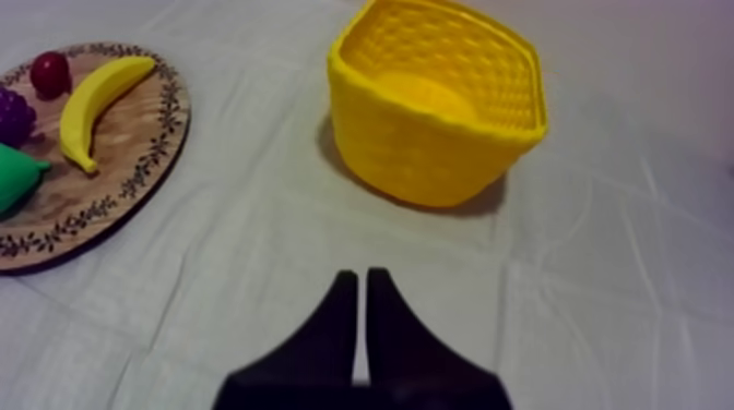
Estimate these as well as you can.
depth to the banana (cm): 33
